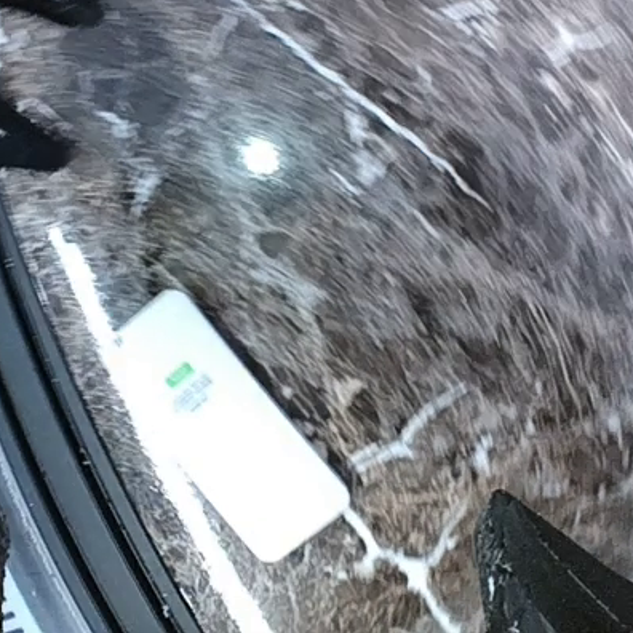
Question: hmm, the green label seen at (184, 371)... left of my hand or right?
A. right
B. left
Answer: B

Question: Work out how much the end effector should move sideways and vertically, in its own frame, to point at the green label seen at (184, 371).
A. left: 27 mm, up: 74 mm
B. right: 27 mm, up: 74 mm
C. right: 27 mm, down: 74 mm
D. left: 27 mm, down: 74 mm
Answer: D

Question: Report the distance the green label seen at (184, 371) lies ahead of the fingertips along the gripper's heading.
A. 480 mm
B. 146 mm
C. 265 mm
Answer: B

